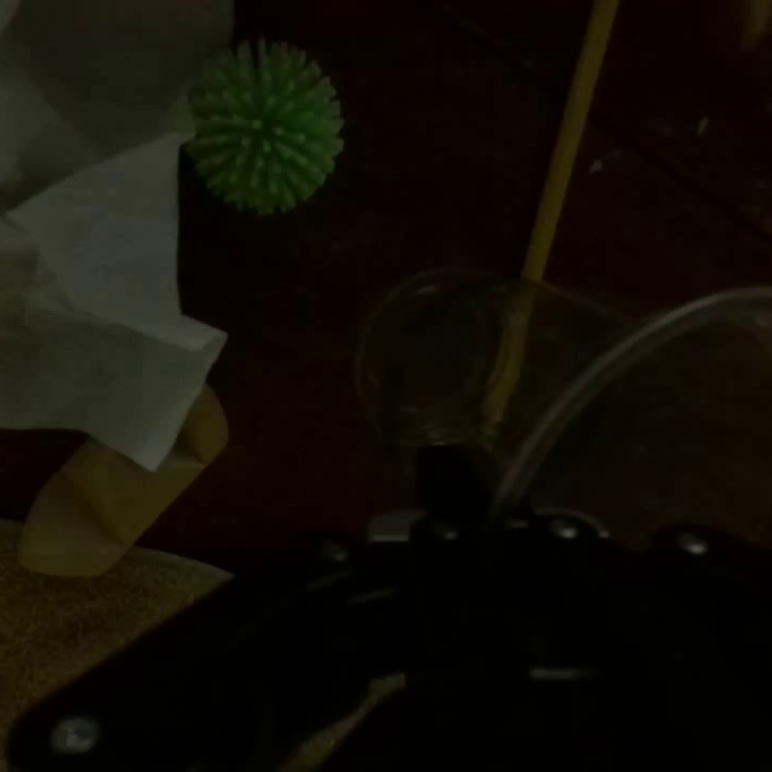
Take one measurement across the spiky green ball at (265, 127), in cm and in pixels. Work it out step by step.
Actual span ~ 3.3 cm
Opposite edges: (196, 123), (339, 132)
Apparent span = sqrt((339 - 196)**2 + (132 - 123)**2) = 143 px
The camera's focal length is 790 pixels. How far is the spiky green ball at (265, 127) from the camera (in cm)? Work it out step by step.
Depth = focal length * actual span / apparent span = 790 * 3.3 / 143 = 18.2 cm
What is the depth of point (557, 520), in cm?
12.9
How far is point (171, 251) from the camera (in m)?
0.178
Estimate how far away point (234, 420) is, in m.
0.245
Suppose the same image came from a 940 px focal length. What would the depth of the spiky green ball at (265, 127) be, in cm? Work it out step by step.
Depth = focal length * actual span / apparent span = 940 * 3.3 / 143 = 21.7 cm
